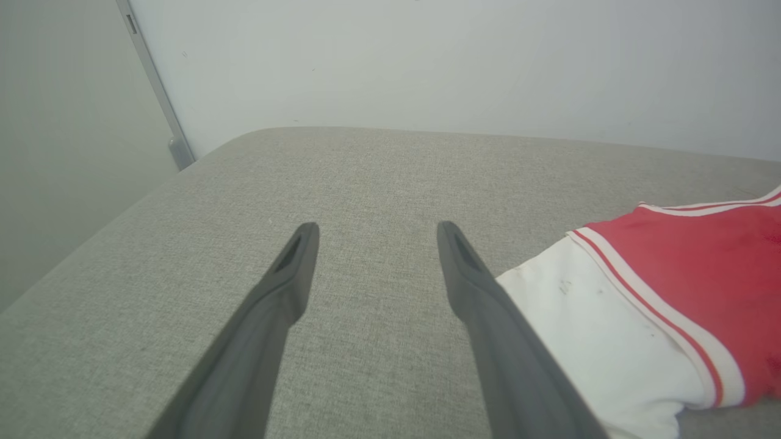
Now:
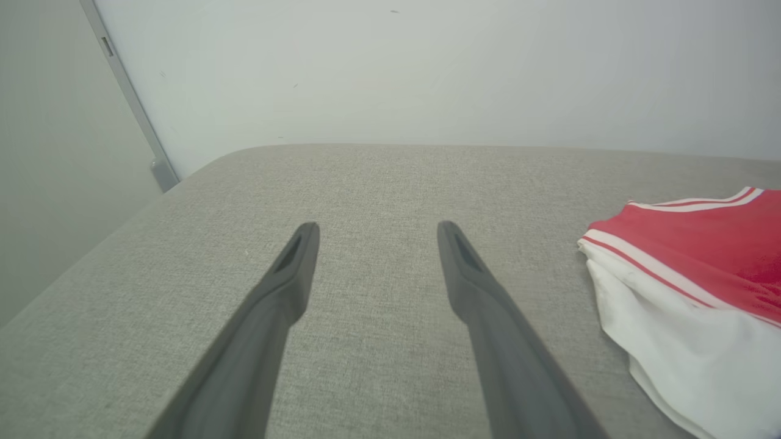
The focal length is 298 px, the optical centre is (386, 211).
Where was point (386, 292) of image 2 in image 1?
[402, 260]
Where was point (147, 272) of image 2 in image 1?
[176, 235]
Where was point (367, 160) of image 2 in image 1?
[383, 143]
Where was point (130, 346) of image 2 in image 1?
[162, 298]
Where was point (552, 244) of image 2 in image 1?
[560, 225]
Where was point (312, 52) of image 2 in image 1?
[332, 36]
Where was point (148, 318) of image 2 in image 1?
[179, 275]
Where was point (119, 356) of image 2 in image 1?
[153, 307]
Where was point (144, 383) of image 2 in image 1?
[177, 330]
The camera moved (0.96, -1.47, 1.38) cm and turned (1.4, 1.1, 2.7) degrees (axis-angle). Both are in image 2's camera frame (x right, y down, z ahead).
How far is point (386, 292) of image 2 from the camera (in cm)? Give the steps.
In image 1: (402, 260)
Lens distortion: small
Corrected for the turn = (402, 260) rotated by (-1.4, -1.1, -2.7) degrees = (399, 267)
Parallax in y = 267 - 292 = -25 px
Pixels from centre = 267 - 211 = 56 px
Depth = (focal length * move down - pixels from centre * move ahead) / parallax = (298 * (-1.47) - 56 * 1.38) / (-25) = (-438.06 - 77.28) / (-25) = -515.34 / (-25) = 20.6 cm
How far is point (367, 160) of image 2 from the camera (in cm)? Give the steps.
In image 1: (383, 143)
Lens distortion: small
Corrected for the turn = (383, 143) rotated by (-1.4, -1.1, -2.7) degrees = (374, 151)
Parallax in y = 151 - 160 = -9 px, too small to triangulate
Depth ≈ 39.6 cm
